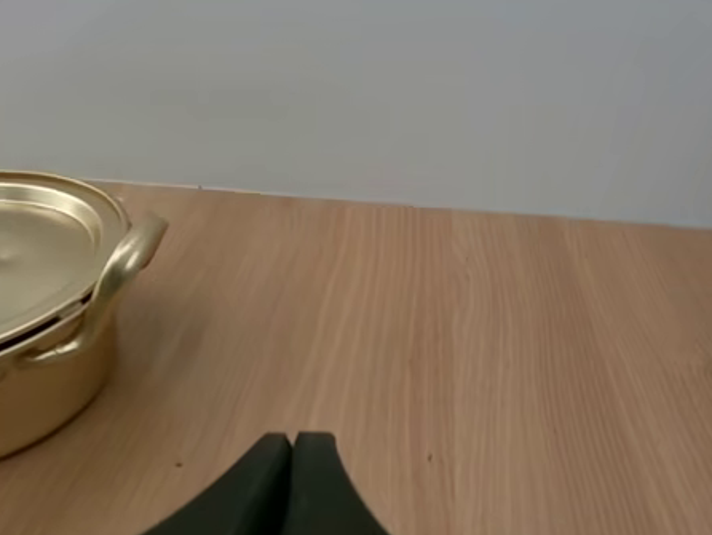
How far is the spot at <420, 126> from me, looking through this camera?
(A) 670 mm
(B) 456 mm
(B)
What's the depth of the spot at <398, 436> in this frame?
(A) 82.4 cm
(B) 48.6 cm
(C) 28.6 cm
(C)
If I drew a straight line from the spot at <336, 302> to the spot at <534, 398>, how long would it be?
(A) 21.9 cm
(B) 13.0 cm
(B)
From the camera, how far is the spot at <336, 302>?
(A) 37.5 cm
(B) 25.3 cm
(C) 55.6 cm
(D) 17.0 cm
(A)
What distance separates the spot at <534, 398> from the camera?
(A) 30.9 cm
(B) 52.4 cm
(A)
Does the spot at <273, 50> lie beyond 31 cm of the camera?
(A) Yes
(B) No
(A)
